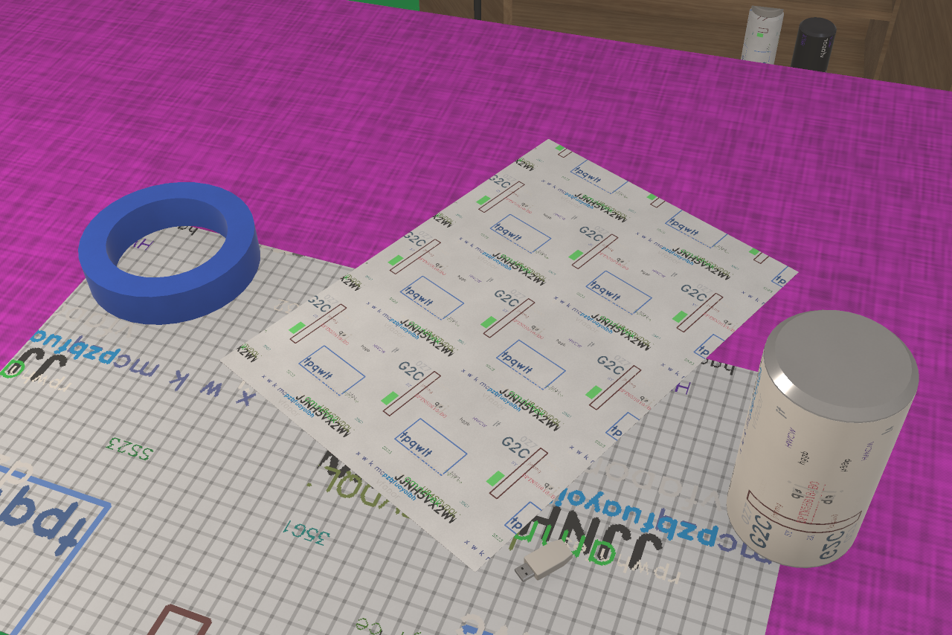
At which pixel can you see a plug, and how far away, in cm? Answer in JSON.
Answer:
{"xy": [544, 561], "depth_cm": 53.9}

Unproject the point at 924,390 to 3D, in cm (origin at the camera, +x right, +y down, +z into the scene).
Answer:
(25.6, 4.2, 62.0)

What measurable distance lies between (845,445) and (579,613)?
152mm

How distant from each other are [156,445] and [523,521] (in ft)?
0.68

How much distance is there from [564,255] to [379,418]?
175mm

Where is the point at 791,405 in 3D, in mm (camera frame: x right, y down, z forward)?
(135, 38, 465)

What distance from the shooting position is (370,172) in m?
0.77

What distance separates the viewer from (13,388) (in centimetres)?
63.3

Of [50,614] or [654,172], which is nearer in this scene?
[50,614]

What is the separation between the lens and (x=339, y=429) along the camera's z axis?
607 millimetres

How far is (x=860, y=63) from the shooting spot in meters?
2.10

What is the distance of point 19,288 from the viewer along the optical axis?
2.274 ft

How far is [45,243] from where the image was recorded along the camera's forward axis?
72.3 cm

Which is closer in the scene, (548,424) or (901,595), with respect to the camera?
(901,595)

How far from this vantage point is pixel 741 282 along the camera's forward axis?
68.3cm

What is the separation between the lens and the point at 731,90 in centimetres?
83.4

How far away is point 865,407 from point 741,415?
156mm

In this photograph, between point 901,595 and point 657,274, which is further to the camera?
point 657,274
